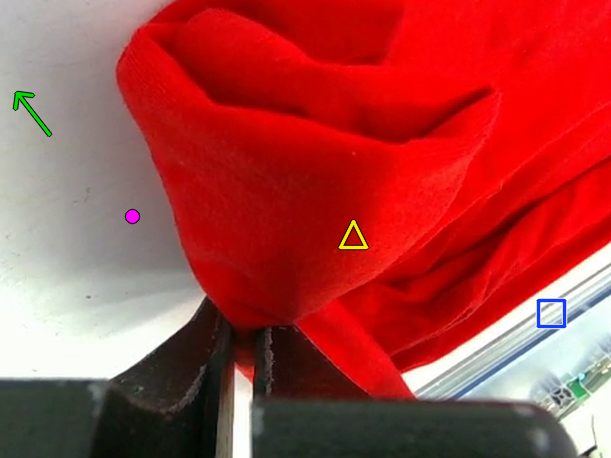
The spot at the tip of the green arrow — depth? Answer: The spot at the tip of the green arrow sits about 0.084 m away.
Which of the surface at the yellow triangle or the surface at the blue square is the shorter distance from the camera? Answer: It's the surface at the yellow triangle.
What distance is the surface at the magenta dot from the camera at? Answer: The depth is 0.117 m.
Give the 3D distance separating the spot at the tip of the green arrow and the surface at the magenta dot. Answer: roughly 0.040 m
